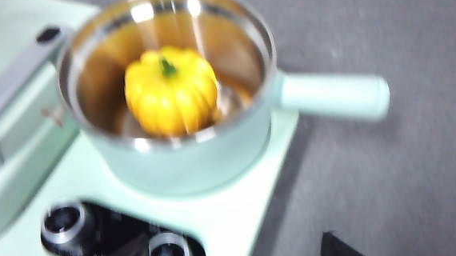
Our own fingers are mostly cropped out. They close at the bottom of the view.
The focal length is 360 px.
[INFO] the yellow pumpkin at 170,89 vertical displacement from end effector boresight, wrist camera: Up by 2 cm
[INFO] the steamer at 172,162 distance (gripper tips): 13 cm
[INFO] lateral correction for the yellow pumpkin at 170,89: Left
[INFO] the yellow pumpkin at 170,89 along-axis offset from fingertips: 19 cm
